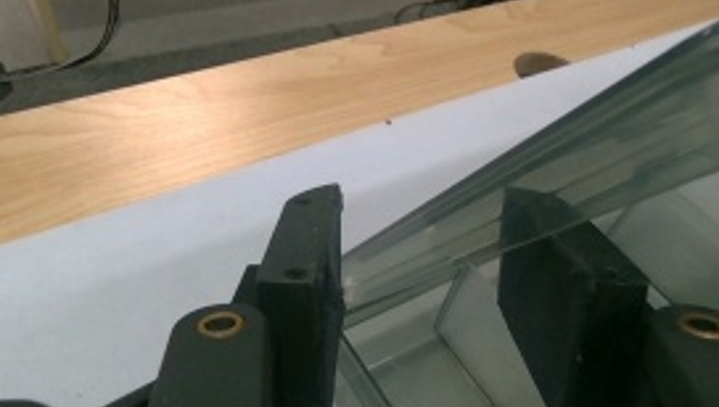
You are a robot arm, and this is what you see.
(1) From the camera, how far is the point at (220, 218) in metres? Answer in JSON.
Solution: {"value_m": 0.232}
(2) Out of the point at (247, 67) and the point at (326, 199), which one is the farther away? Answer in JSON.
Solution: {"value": "point at (247, 67)"}
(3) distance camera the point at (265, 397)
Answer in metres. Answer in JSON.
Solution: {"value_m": 0.060}
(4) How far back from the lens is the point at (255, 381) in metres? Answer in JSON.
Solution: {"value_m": 0.061}
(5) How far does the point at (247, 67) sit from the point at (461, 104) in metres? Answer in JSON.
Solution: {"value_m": 0.126}
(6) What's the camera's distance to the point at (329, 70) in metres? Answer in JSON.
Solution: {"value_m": 0.349}
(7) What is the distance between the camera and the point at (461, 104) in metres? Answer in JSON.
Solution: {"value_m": 0.307}
